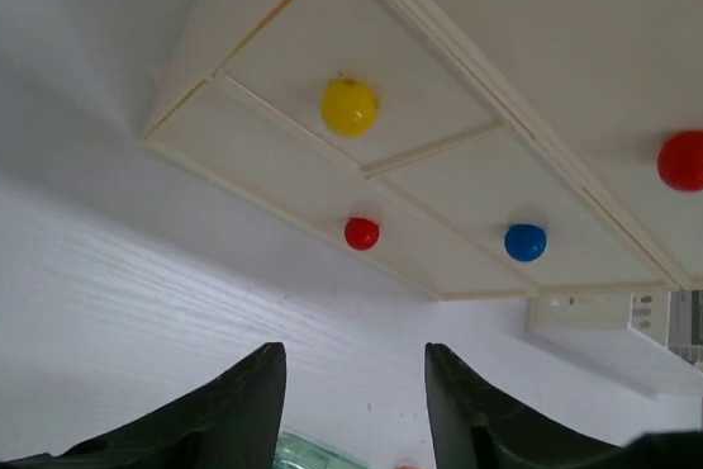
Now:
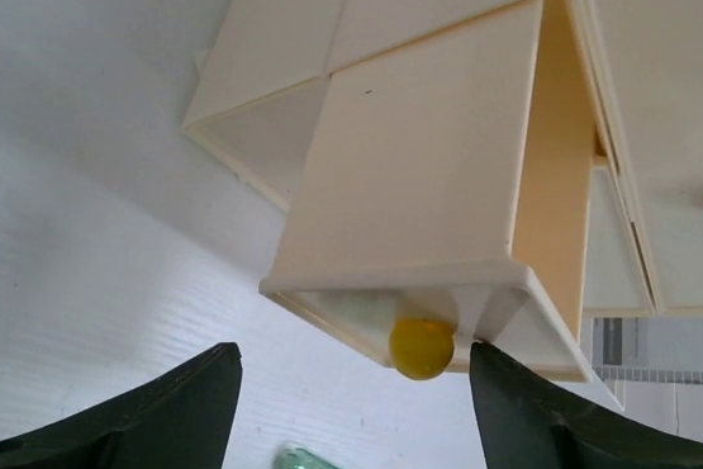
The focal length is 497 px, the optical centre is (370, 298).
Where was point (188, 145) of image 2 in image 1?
[151, 155]
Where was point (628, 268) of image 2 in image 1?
[618, 237]
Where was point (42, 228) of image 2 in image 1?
[9, 244]
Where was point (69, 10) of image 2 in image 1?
[23, 53]
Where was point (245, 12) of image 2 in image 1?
[194, 22]
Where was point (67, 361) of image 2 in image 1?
[39, 355]
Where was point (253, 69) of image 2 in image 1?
[181, 78]
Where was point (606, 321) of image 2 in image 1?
[694, 295]
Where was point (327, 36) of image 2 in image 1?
[219, 37]
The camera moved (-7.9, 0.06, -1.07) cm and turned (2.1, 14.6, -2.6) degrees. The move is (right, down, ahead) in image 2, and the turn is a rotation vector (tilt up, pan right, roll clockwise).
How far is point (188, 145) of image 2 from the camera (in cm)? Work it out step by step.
In image 1: (151, 155)
Lens distortion: small
With the camera's turn undone = (151, 155) rotated by (-2.1, -14.6, 2.6) degrees = (-12, 139)
Shift in x = -12 - 188 = -200 px
Pixels from centre = -12 - 370 = -382 px
Depth = (focal length * move right - pixels from centre * move ahead) / shift = (497 * (-7.9) - (-382) * (-1.07)) / (-200) = (-3926.3 - 408.74) / (-200) = -4335.04 / (-200) = 21.7 cm
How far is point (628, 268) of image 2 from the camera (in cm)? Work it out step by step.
In image 1: (618, 237)
Lens distortion: small
With the camera's turn undone = (618, 237) rotated by (-2.1, -14.6, 2.6) degrees = (476, 268)
Shift in x = 476 - 628 = -152 px
Pixels from centre = 476 - 370 = 106 px
Depth = (focal length * move right - pixels from centre * move ahead) / shift = (497 * (-7.9) - 106 * (-1.07)) / (-152) = (-3926.3 - (-113.42)) / (-152) = -3812.88 / (-152) = 25.1 cm
